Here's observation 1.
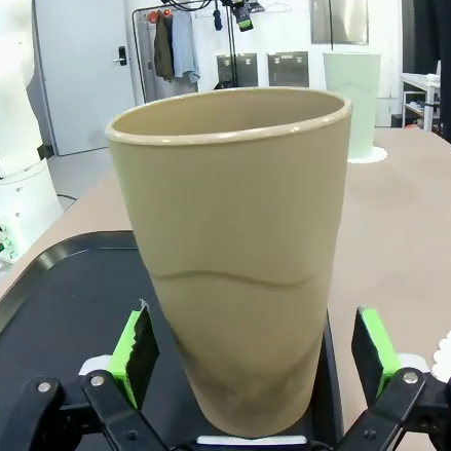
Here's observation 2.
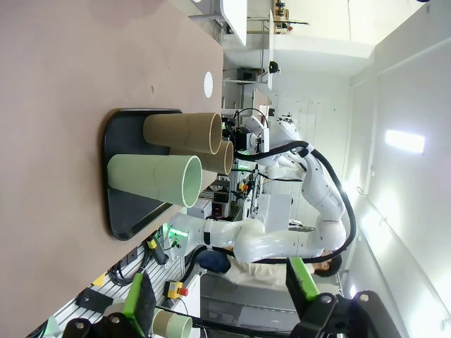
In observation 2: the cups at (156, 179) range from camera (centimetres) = 39
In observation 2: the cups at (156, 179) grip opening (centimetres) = 7
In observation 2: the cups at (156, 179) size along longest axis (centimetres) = 17
